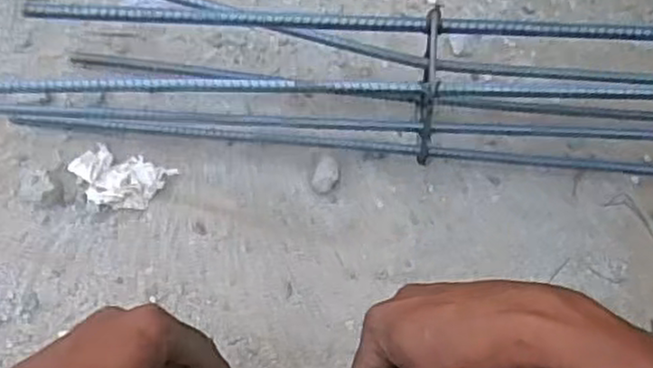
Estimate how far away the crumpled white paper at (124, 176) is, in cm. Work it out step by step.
Endpoints: (67, 164), (160, 191)
True span: about 7.7 cm
Apparent span = sqrt((160 - 67)^2 + (191 - 164)^2) = 97 px
Focal length: about 720 px
Depth = focal length * true span / apparent span = 720 * 7.7 / 97 = 57.2 cm
